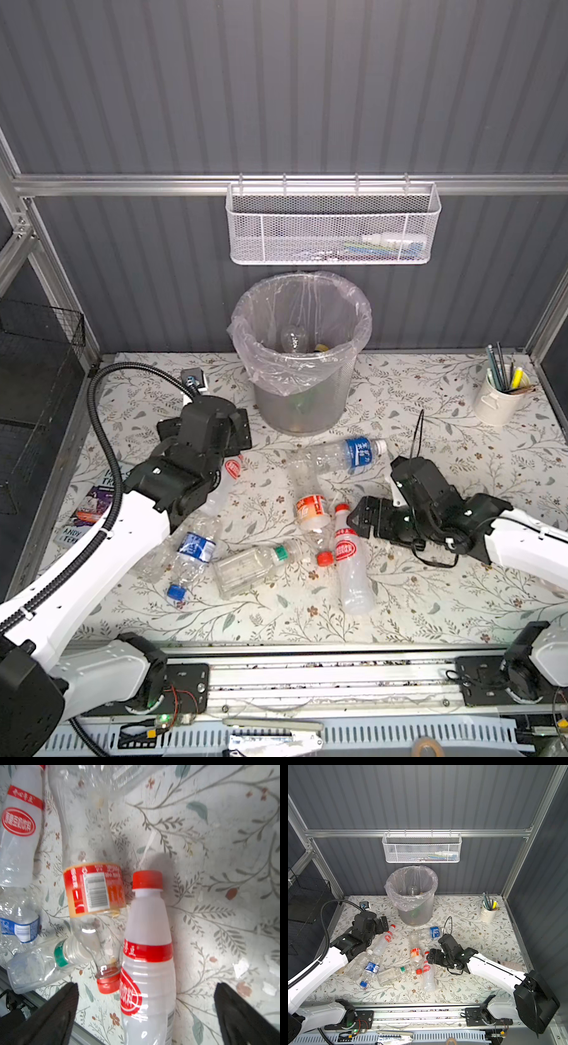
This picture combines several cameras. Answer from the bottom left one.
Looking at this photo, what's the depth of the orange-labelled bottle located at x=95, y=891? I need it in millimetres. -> 153
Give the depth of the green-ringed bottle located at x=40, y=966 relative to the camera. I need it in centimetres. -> 22.9
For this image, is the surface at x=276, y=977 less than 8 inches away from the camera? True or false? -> True.
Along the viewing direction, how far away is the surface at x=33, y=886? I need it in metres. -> 0.324
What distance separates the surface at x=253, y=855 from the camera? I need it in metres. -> 0.122
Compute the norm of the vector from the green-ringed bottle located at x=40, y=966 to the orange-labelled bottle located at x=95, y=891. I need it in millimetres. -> 155
